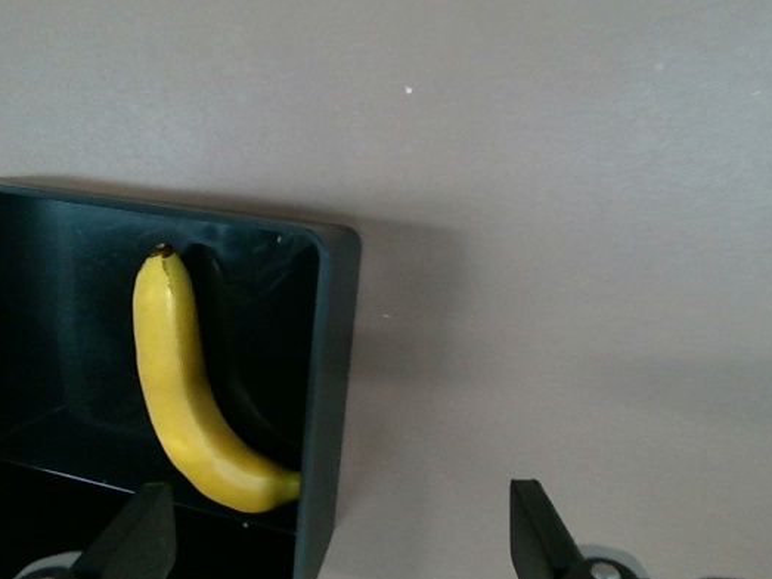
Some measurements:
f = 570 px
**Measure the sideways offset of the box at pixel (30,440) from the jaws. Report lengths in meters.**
left: 0.253 m

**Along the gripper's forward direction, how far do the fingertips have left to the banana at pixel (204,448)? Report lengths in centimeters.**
18.5 cm

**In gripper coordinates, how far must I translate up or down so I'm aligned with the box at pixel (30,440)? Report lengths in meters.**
down: 0.090 m

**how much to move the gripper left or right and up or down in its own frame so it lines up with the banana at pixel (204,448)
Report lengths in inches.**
left: 3.8 in, then down: 2.5 in

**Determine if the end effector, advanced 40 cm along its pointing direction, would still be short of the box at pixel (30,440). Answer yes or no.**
no

